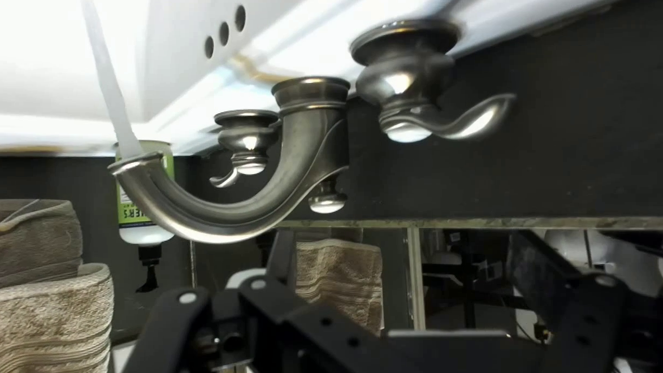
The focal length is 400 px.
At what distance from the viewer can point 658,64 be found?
0.191 metres

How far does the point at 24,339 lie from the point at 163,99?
330 mm

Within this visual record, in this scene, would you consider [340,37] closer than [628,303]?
No

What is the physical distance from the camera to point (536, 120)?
234 mm

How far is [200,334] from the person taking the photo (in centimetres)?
10.2

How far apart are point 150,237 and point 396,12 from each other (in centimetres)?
42.6

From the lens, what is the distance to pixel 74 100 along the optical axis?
387 mm

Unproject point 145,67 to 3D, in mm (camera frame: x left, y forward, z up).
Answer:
(184, 395, 118)

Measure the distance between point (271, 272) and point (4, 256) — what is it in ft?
1.592

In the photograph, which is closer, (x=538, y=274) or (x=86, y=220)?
(x=538, y=274)

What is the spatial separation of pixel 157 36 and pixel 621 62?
0.345 m

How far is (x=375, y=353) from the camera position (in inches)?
3.16

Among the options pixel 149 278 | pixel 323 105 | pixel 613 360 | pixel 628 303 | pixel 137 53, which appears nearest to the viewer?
pixel 613 360

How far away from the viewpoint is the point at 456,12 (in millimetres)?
203

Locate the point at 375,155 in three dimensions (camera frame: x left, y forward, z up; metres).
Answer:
(-0.037, 0.331, 0.026)

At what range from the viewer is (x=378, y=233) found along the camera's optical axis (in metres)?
0.758

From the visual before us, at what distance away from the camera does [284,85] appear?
0.293 m

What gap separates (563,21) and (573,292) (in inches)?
6.71

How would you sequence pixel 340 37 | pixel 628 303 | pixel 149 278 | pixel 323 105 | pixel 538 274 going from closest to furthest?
1. pixel 628 303
2. pixel 538 274
3. pixel 340 37
4. pixel 323 105
5. pixel 149 278

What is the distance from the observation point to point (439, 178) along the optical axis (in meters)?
0.286

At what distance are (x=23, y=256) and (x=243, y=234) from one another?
1.177ft

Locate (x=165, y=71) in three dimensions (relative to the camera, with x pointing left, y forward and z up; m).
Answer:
(0.145, 0.349, 0.100)
